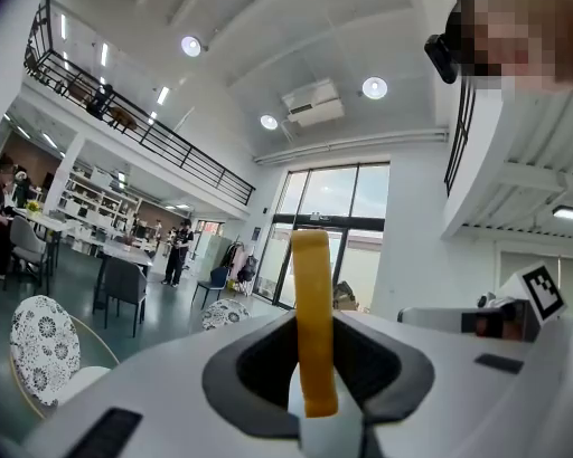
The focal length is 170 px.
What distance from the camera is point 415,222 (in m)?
2.79

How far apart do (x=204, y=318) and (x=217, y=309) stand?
0.430 feet

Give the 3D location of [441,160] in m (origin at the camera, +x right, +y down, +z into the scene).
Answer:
(3.382, -1.566, 2.680)

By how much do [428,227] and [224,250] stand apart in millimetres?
5870

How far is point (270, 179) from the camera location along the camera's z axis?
599.4 centimetres

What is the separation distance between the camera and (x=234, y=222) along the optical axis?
20.676 feet

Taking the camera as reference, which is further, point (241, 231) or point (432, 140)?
point (241, 231)

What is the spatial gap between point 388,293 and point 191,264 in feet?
23.57

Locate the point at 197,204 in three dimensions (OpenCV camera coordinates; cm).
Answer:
(-340.7, -91.1, 616.7)

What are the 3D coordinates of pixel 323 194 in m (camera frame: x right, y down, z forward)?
(1.072, -0.996, 4.742)

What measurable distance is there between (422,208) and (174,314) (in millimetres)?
4835

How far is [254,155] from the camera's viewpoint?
6174mm

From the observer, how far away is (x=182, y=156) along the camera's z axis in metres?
4.32

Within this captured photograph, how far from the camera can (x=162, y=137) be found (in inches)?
153.03

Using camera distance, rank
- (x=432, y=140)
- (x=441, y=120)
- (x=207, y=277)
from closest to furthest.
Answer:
1. (x=441, y=120)
2. (x=432, y=140)
3. (x=207, y=277)

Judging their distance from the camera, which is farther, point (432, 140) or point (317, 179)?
point (317, 179)

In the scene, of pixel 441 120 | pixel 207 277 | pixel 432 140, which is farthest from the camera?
pixel 207 277

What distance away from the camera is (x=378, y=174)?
388.6cm

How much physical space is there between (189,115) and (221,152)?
1.51 meters

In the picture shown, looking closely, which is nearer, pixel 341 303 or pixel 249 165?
pixel 341 303

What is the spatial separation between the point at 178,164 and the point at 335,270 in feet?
16.59

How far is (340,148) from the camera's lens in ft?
14.01

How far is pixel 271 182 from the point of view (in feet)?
19.31
